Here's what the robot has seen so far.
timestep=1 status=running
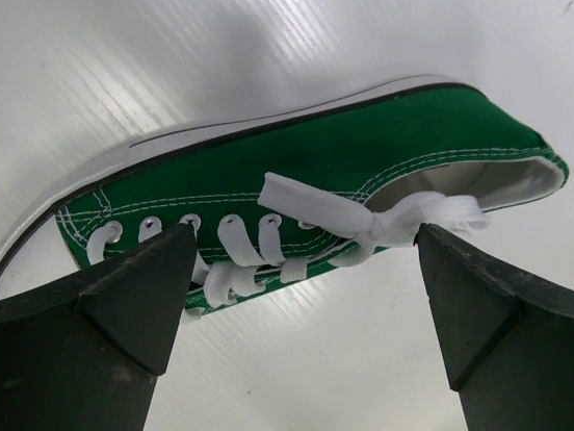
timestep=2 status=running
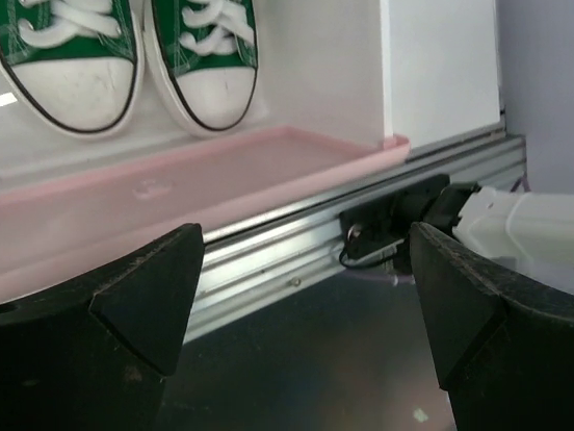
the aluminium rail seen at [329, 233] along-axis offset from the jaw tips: 20.1 cm.
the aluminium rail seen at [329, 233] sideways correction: Right 1.5 cm.
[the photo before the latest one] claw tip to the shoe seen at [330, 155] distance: 3.7 cm.
